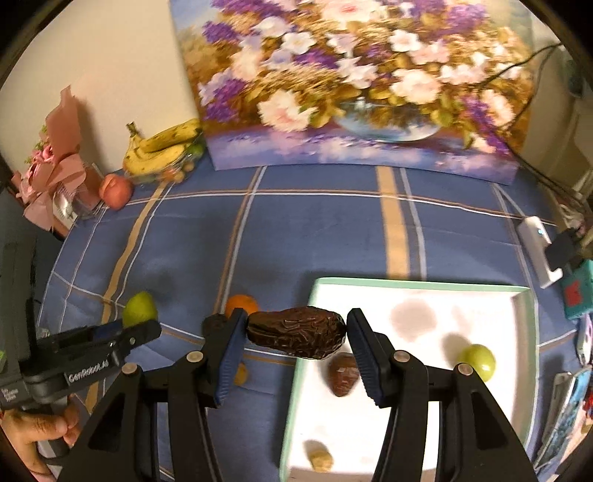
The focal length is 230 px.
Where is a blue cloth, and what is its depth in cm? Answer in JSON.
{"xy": [315, 230], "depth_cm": 28.2}
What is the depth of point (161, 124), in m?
0.36
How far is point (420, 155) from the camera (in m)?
0.30
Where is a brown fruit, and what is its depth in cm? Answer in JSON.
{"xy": [342, 375], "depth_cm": 17.5}
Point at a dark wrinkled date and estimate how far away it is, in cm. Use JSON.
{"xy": [296, 335], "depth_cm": 10.1}
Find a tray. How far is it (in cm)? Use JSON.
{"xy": [407, 283], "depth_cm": 20.9}
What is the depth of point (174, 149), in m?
0.35
